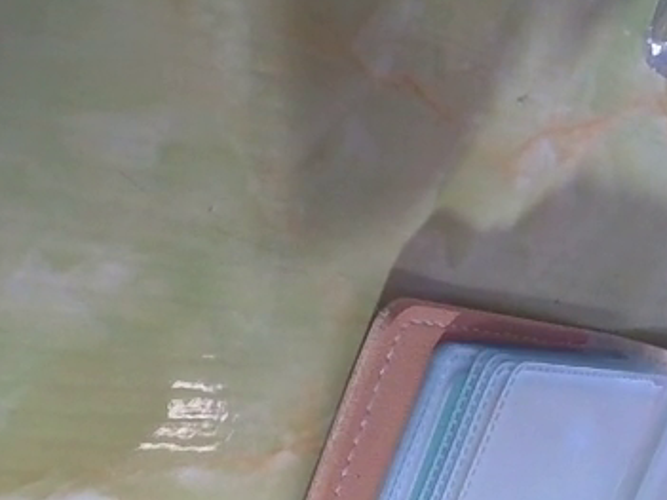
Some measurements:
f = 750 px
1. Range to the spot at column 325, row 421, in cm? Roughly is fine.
12 cm.
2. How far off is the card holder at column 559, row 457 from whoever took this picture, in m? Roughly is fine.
0.14 m.
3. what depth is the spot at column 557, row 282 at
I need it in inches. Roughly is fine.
6 in.
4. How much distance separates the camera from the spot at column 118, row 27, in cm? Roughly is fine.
8 cm.
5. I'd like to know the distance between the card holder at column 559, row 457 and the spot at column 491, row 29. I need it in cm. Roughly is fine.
8 cm.
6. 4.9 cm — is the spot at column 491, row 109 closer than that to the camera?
No.
